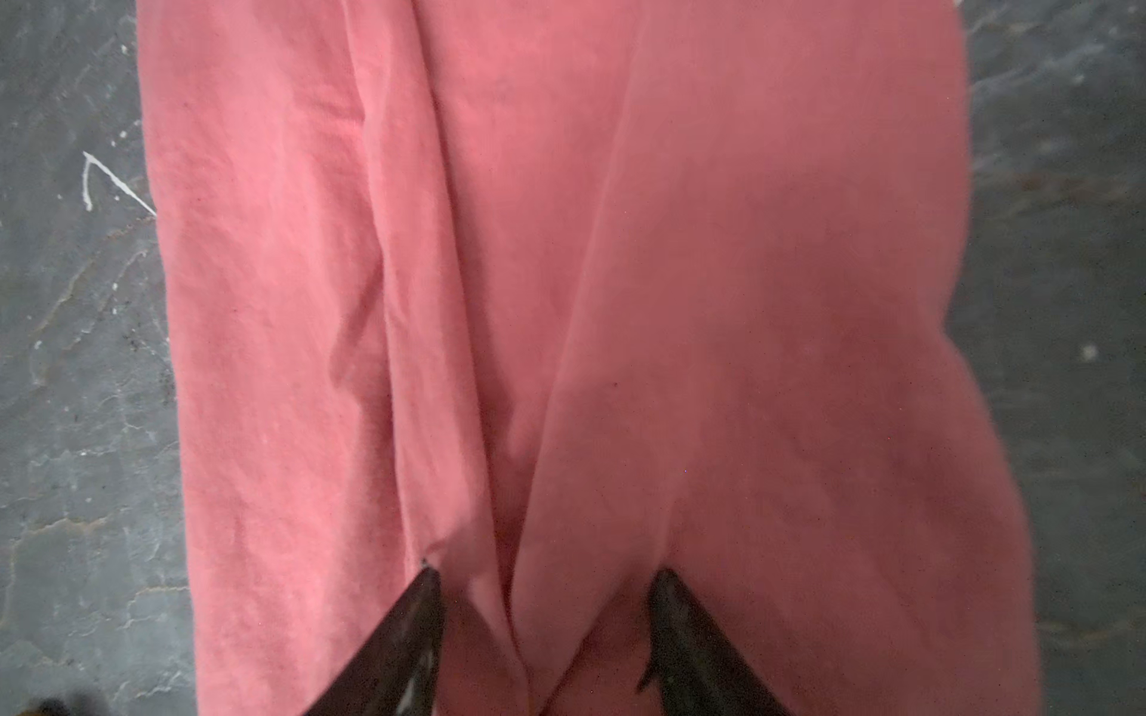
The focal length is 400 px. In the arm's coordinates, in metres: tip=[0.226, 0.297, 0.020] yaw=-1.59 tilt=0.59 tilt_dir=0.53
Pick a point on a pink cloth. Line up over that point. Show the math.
Pink cloth: at (563, 249)
Spot straight below the gripper: (545, 586)
Gap right in the image ≈ 0.003 m
Gap up in the image ≈ 0.076 m
Image right, in the arm's axes = (cos(yaw), sin(yaw)) = (cos(-1.59), sin(-1.59)) = (-0.019, -1.000)
Image up, in the arm's axes = (-sin(yaw), cos(yaw)) = (1.000, -0.019)
Move = gap right × image right + gap up × image up = 0.003 × (-0.019, -1.000) + 0.076 × (1.000, -0.019) = (0.076, -0.004) m
New position = tip + move = (0.226, 0.297) + (0.076, -0.004) = (0.302, 0.293) m
Length of the move = √(0.076² + (-0.004)²) = 0.076 m
Lined up to begin with (within 0.02 m)? 0.076 ≥ 0.02, so no
